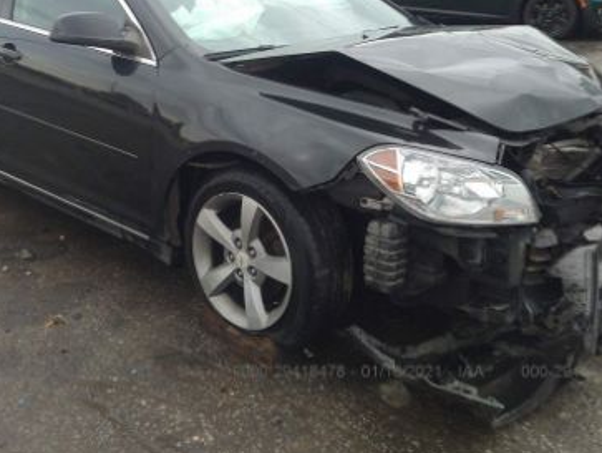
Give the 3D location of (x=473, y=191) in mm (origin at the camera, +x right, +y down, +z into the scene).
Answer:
(544, -114, 2481)

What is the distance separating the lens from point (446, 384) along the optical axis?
264 cm

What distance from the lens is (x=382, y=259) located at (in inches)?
99.2

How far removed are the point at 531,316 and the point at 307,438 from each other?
84cm

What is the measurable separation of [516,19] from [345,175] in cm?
818

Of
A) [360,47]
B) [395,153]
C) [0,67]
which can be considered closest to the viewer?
[395,153]

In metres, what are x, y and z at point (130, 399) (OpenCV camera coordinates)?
(-0.62, 0.63, 2.78)

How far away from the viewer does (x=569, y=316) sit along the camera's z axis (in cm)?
259

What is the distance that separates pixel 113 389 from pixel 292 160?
3.55ft

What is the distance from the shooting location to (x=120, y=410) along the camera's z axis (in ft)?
8.91

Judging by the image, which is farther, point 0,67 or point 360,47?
point 0,67

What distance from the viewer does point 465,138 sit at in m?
2.58

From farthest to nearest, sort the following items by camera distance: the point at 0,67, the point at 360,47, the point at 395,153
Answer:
the point at 0,67
the point at 360,47
the point at 395,153

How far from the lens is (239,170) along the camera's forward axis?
9.43 feet

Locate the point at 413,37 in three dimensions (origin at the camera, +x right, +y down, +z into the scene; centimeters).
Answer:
(49, -83, 336)

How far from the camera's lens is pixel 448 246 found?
247cm

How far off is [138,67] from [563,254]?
178 cm

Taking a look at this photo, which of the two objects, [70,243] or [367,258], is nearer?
[367,258]

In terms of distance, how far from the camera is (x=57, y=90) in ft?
11.2

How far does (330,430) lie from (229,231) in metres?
0.83

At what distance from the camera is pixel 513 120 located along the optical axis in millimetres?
2666

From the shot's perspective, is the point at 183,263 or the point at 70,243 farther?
the point at 70,243

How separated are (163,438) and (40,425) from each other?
0.44 metres
